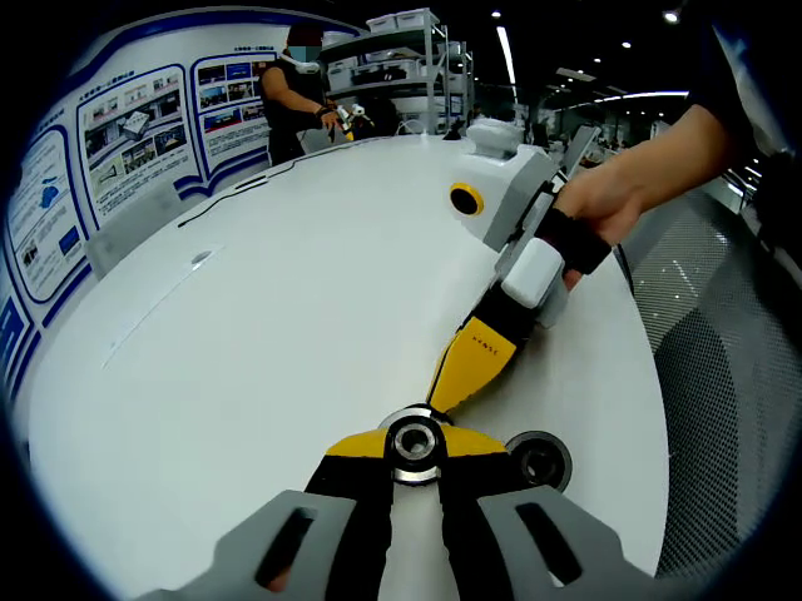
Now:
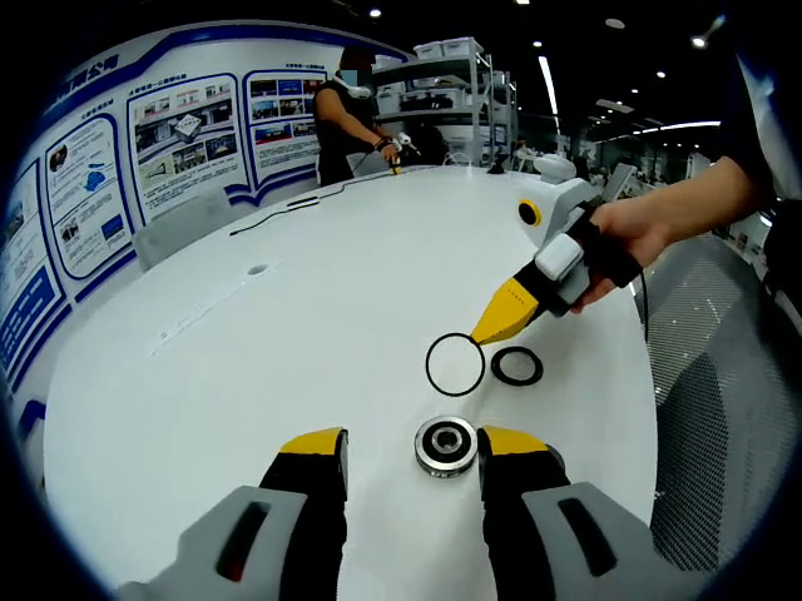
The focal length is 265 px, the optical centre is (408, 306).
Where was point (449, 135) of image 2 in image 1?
[403, 107]
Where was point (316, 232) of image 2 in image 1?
[262, 211]
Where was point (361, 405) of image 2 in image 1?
[310, 401]
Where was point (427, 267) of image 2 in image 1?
[380, 233]
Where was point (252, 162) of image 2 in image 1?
[202, 151]
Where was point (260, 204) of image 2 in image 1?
[211, 194]
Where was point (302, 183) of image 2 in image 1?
[254, 167]
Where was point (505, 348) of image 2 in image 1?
hidden
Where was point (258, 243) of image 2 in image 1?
[204, 231]
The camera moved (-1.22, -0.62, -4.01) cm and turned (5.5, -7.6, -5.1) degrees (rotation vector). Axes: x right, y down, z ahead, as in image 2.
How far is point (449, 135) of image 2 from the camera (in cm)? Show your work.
In image 1: (403, 107)
Lens distortion: too large to triangulate
Estimated depth ~ 273.3 cm
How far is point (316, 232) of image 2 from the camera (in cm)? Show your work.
In image 1: (262, 211)
Lens distortion: too large to triangulate
Estimated depth ~ 56.7 cm
